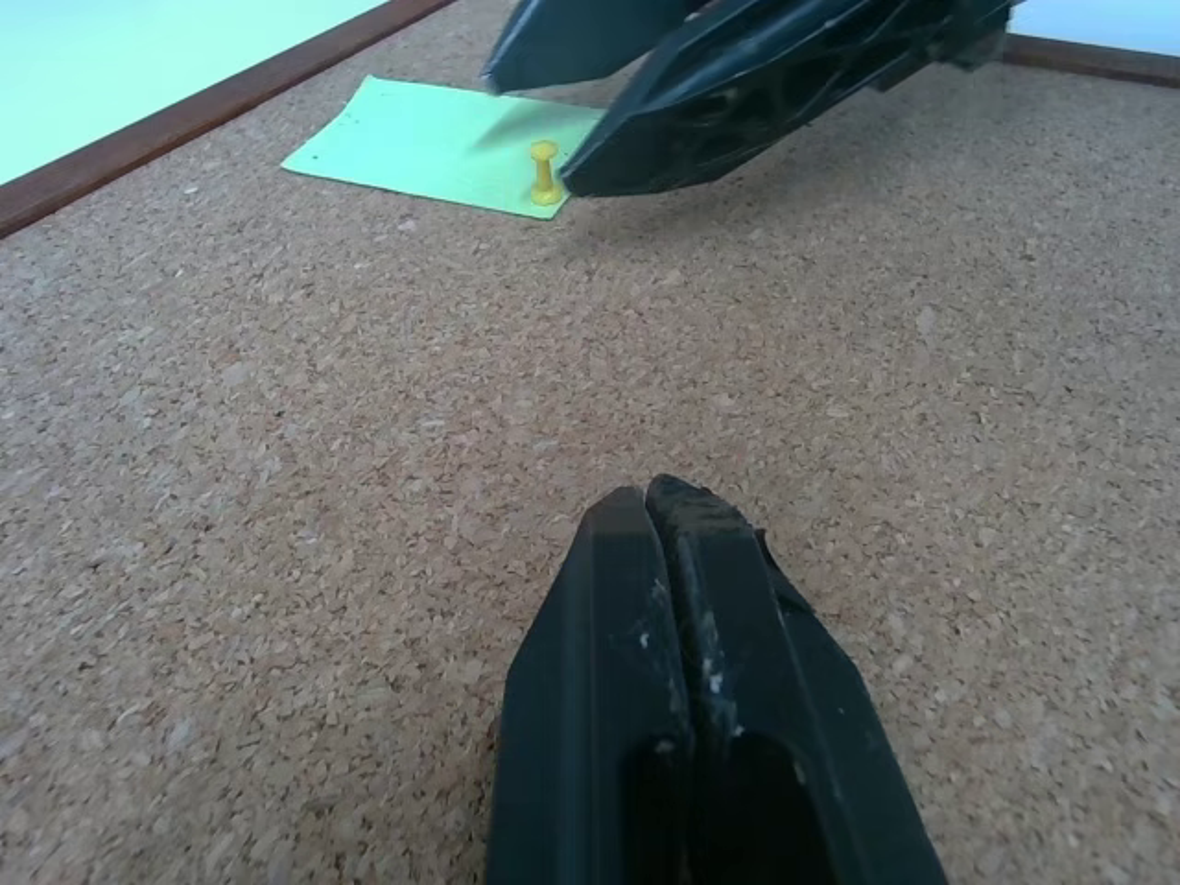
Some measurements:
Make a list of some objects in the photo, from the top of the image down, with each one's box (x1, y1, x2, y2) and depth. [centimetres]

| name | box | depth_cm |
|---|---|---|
| green paper note | [282, 77, 603, 219] | 18.6 |
| yellow push pin | [531, 140, 562, 206] | 17.0 |

